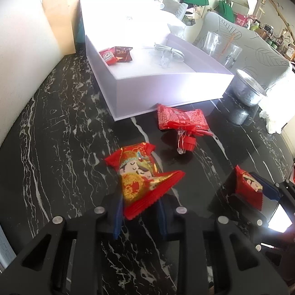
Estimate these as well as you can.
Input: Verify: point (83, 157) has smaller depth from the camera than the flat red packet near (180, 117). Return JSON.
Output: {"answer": true}
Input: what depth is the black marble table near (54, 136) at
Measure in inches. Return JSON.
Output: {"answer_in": 5.6}
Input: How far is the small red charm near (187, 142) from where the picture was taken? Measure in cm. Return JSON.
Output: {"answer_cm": 14.6}
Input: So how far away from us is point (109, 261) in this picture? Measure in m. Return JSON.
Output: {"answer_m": 0.090}
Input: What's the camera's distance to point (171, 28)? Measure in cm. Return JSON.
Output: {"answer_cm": 29.5}
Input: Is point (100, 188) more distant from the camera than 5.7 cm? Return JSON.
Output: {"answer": true}
